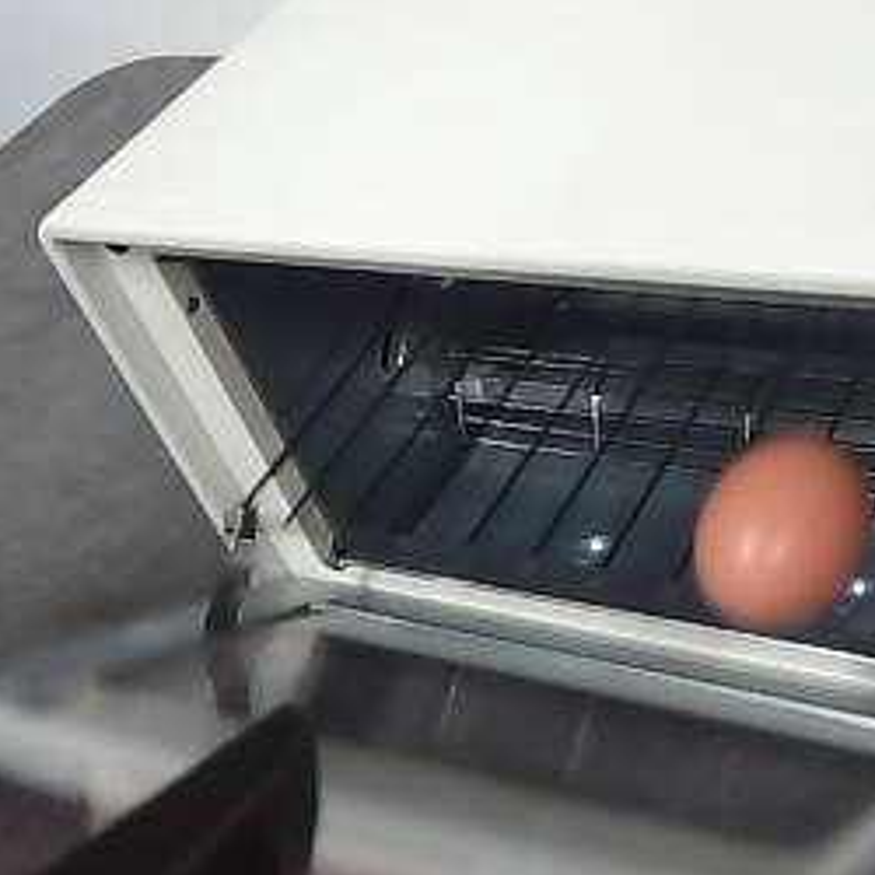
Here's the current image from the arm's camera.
Verify: width of the small reddish-brown egg > 0.03 metres?
Yes
Quick one: depth of the small reddish-brown egg, in m? Digits only.
0.440
